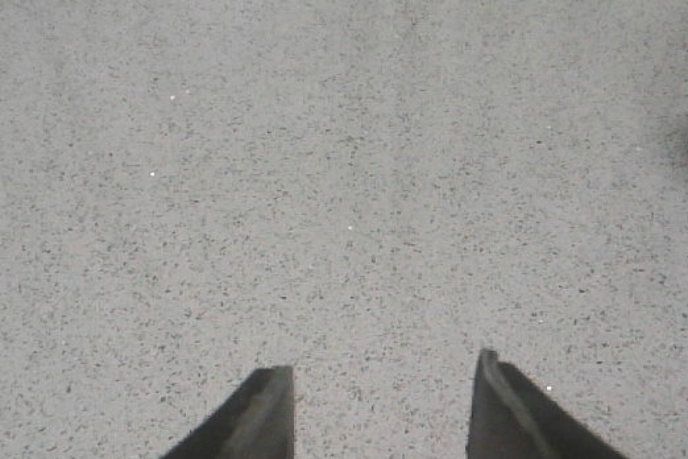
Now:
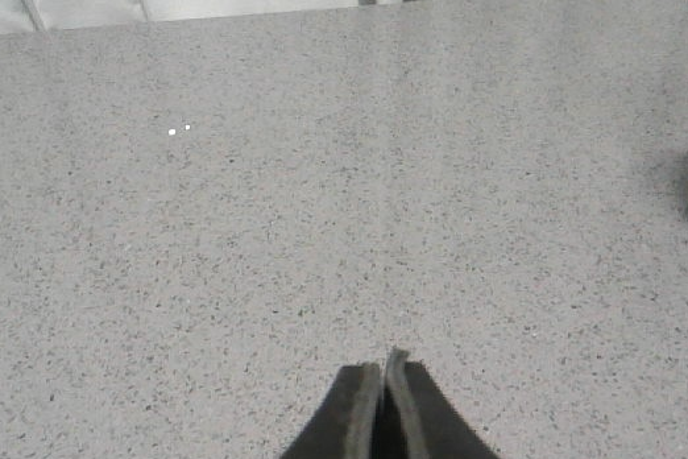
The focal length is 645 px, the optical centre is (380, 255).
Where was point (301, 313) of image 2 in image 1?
[309, 299]
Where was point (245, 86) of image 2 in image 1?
[246, 42]
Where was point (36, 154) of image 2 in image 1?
[35, 124]
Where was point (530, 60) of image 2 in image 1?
[545, 8]
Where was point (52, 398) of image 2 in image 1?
[68, 390]
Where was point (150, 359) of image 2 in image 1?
[162, 348]
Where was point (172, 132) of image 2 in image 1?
[172, 97]
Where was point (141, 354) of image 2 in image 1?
[153, 343]
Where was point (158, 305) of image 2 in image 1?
[168, 291]
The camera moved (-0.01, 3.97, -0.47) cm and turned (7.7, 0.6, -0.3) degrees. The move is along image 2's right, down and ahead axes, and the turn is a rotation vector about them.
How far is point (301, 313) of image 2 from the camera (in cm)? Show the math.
Match in image 1: (309, 299)
Lens distortion: small
Corrected for the turn = (309, 299) rotated by (-7.7, -0.6, 0.3) degrees = (300, 387)
Disparity in y = 387 - 313 = 74 px
Pixels from centre = 387 - 255 = 132 px
Depth = (focal length * move down - pixels from centre * move ahead) / disparity = (645 * 3.97 - 132 * (-0.47)) / 74 = (2560.65 - (-62.04)) / 74 = 2622.69 / 74 = 35.4 cm
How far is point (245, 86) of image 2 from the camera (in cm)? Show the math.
Match in image 1: (246, 42)
Lens distortion: small
Corrected for the turn = (246, 42) rotated by (-7.7, -0.6, 0.3) degrees = (244, 134)
Disparity in y = 134 - 86 = 48 px
Pixels from centre = 134 - 255 = -121 px
Depth = (focal length * move down - pixels from centre * move ahead) / disparity = (645 * 3.97 - (-121) * (-0.47)) / 48 = (2560.65 - 56.87) / 48 = 2503.78 / 48 = 52.2 cm
